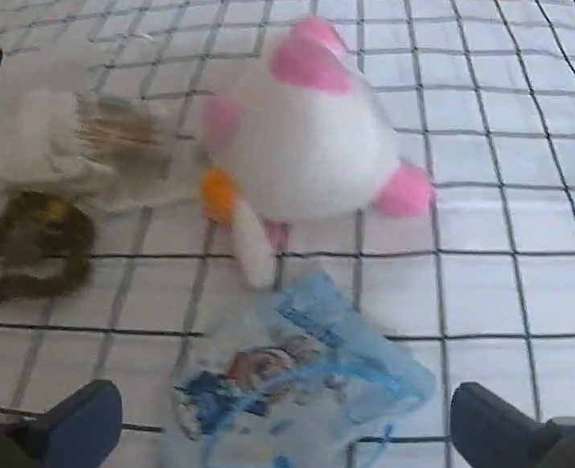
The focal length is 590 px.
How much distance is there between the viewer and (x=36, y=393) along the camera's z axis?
0.830 feet

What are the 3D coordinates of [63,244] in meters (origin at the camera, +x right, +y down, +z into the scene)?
(-0.119, 0.005, 0.303)

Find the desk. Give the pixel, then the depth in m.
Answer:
[544,152], 0.326 m

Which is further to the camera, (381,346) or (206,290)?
(206,290)

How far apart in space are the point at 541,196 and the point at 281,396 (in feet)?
0.58

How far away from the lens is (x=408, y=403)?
0.700 feet

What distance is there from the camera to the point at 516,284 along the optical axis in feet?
0.88

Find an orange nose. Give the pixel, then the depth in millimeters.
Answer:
[217, 195], 269 millimeters

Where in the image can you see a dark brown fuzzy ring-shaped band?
(34, 257)

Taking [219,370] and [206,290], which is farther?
[206,290]

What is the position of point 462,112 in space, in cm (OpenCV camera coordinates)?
(10.9, -7.6, 35.8)

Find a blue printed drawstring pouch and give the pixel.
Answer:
(295, 410)

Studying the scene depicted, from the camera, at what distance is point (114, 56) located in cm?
45.1

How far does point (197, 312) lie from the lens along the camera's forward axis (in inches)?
10.91

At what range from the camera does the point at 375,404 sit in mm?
217

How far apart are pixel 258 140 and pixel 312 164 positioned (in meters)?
0.03

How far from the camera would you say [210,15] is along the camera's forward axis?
478 mm

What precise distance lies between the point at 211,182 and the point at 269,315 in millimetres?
66

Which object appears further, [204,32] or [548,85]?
[204,32]

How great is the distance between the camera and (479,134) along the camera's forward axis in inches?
13.49

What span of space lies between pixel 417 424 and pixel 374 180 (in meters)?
0.11
